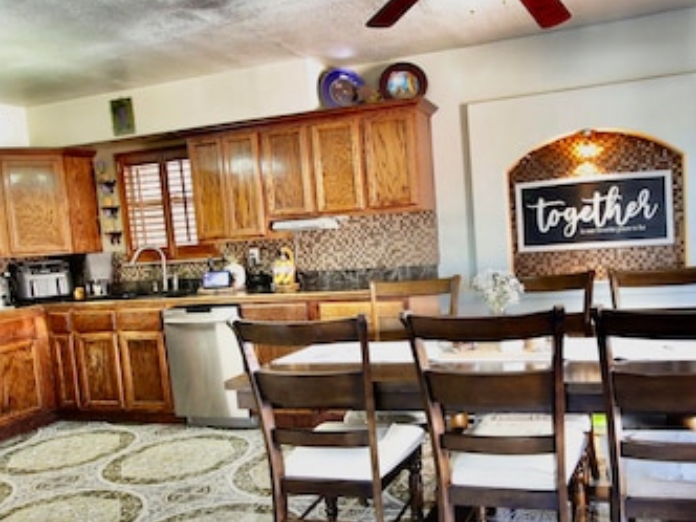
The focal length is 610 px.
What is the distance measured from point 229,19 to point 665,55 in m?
2.67

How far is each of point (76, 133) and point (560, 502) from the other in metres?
5.01

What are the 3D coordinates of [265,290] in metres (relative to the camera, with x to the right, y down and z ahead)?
(-0.60, 0.23, 4.77)

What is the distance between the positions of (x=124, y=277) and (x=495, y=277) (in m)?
3.94

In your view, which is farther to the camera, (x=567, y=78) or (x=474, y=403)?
(x=567, y=78)

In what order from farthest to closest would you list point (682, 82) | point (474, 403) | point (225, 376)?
point (225, 376) > point (682, 82) > point (474, 403)

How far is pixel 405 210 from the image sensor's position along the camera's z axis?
433 cm

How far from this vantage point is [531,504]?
180 centimetres

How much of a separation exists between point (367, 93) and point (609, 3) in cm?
178

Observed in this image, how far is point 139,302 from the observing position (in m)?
4.60

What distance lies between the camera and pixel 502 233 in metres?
4.18

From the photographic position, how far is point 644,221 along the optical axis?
375cm

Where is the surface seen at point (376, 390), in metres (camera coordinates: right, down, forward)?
(0.10, 0.42, 1.98)

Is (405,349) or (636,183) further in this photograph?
(636,183)

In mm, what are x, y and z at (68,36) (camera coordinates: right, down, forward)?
(-1597, -1300, 3906)

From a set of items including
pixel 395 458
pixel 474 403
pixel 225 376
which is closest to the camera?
pixel 474 403

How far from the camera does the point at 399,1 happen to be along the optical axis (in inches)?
95.8

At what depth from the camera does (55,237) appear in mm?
5184

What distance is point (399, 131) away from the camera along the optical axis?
13.8 ft

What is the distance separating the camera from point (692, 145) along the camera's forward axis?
3598 mm

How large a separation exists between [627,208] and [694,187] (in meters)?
0.42

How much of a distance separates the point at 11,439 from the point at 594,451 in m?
3.99

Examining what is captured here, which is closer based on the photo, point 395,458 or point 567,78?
point 395,458
